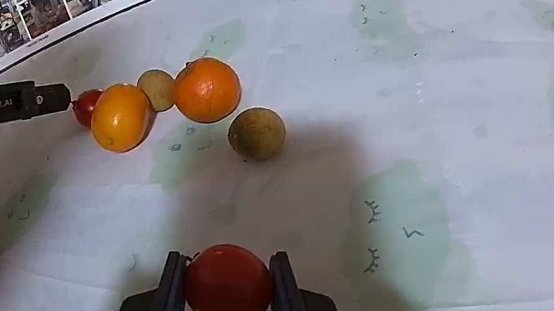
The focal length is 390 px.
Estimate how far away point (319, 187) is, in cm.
16.8
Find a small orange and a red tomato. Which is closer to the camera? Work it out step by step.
Small orange: pixel (205, 90), depth ~ 20.5 cm
Red tomato: pixel (226, 284), depth ~ 10.7 cm
Depths: 10.7 < 20.5
Closer: red tomato
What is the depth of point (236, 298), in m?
0.106
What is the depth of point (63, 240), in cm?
19.5
